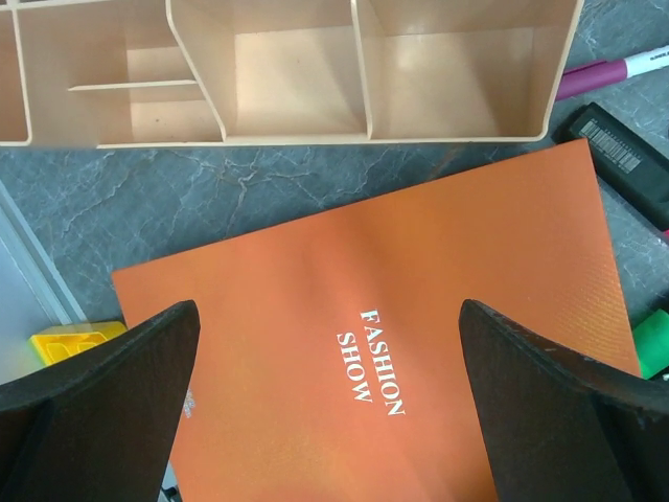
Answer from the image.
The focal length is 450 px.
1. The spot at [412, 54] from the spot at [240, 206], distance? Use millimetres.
138 millimetres
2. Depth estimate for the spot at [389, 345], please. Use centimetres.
24 centimetres
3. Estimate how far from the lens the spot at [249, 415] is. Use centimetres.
27 centimetres
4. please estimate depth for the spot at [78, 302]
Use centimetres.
34 centimetres
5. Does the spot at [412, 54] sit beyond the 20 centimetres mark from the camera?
yes
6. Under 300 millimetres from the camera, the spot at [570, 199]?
yes
